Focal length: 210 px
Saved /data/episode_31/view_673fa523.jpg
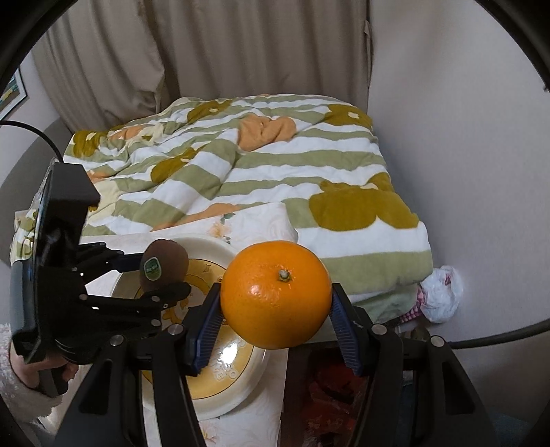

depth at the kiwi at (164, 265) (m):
0.177
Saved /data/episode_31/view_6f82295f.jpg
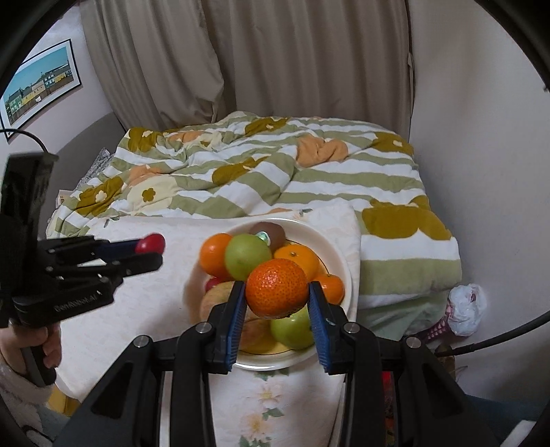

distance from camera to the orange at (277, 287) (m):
0.102
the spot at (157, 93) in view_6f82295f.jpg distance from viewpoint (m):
1.029
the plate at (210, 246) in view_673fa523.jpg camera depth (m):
0.221
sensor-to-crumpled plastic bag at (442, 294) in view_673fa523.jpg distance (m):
0.420
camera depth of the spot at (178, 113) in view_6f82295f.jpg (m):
1.160
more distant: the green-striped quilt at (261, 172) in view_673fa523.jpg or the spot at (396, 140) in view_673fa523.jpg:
spot at (396, 140) in view_673fa523.jpg
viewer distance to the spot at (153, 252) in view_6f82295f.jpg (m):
0.166
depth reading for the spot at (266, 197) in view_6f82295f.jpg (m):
0.641
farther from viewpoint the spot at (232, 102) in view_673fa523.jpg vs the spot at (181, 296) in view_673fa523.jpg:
spot at (232, 102) in view_673fa523.jpg
